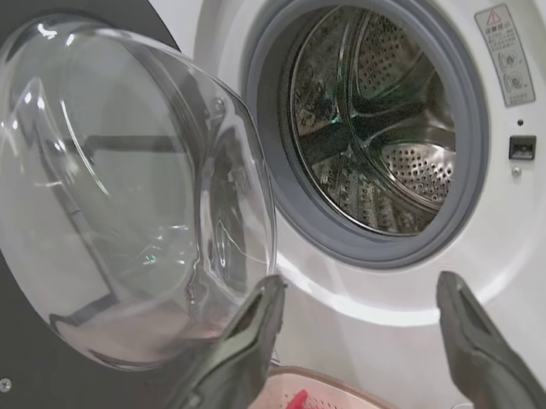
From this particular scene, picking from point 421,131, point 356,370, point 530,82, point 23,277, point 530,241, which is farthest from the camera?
point 421,131

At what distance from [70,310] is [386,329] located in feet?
1.273

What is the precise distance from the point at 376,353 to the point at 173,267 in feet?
1.228

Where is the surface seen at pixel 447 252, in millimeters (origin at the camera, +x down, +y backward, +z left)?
(57, -411, -202)

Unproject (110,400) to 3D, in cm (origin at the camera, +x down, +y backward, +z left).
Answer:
(14.3, -29.3, 11.6)

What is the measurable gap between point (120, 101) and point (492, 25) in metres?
0.297

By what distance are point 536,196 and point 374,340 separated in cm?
32.1

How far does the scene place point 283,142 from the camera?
595 mm

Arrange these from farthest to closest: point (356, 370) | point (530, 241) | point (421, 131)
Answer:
1. point (421, 131)
2. point (356, 370)
3. point (530, 241)

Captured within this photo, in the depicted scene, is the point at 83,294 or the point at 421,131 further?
the point at 421,131

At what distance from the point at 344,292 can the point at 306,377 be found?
0.147 m

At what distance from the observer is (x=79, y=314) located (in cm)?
26.9

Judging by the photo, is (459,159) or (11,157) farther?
(459,159)

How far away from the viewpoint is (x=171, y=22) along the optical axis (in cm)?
53.6

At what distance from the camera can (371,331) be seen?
0.529 meters

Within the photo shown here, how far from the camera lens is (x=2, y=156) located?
24.5cm

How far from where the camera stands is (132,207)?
28.9 centimetres

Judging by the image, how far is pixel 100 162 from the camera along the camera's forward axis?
11.06 inches

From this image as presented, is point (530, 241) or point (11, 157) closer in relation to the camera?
point (11, 157)

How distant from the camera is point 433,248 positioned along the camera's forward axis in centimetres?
42.0

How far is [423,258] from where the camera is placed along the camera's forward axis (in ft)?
1.450

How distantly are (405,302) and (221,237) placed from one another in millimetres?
285

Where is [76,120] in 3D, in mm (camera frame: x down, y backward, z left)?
(-53, -276, 124)
